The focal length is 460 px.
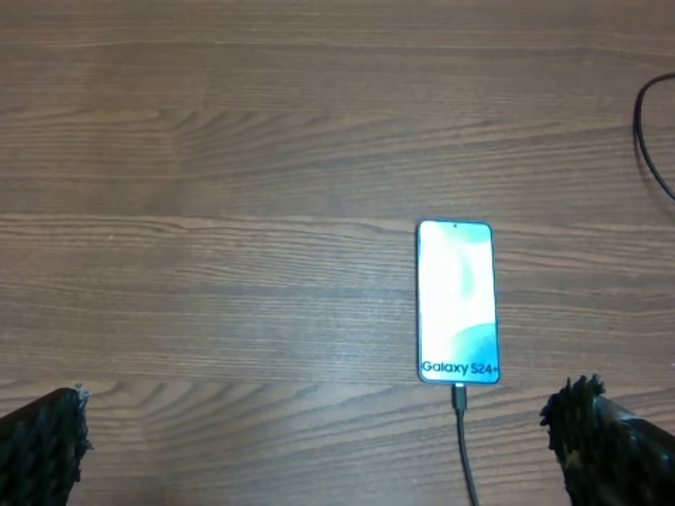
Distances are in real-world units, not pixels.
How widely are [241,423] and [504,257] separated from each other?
0.999ft

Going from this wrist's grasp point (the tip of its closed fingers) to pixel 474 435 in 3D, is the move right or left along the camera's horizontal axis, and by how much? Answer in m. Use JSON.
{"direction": "right", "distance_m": 0.133}

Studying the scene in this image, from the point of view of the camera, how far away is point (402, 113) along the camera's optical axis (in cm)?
51.3

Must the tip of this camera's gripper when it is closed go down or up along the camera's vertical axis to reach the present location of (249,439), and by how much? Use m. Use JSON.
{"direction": "down", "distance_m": 0.134}

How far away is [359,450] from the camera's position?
1.353 feet

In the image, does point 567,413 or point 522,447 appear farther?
point 522,447

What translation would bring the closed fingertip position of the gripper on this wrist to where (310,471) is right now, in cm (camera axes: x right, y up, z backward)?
(-1.7, -16.0, -30.9)

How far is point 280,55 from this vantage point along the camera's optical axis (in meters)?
0.520

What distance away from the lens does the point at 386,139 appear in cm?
50.2

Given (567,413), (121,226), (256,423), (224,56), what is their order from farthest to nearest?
(224,56) → (121,226) → (256,423) → (567,413)

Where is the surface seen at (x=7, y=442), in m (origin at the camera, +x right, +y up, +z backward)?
(-0.052, -0.030, -0.067)

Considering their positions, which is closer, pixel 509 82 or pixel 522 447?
pixel 522 447

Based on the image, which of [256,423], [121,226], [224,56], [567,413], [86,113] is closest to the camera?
[567,413]

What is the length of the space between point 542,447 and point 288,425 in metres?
0.233

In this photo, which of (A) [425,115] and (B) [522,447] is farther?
(A) [425,115]

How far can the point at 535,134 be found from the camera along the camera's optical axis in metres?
0.521

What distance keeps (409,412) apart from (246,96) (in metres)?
0.369

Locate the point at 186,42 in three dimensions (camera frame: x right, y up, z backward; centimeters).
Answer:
(-17.4, 24.2, -51.3)

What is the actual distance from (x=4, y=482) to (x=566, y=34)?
0.666m

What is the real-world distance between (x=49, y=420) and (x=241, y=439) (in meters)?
0.356

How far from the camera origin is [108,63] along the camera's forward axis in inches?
19.55

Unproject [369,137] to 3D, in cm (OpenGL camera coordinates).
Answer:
(3.4, 12.6, -50.0)

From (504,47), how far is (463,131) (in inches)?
5.11

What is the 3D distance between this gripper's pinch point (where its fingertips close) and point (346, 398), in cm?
34.4

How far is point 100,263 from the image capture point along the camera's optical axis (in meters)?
0.434

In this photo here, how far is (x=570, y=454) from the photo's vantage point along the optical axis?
0.297 feet

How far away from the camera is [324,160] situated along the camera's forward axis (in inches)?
19.20
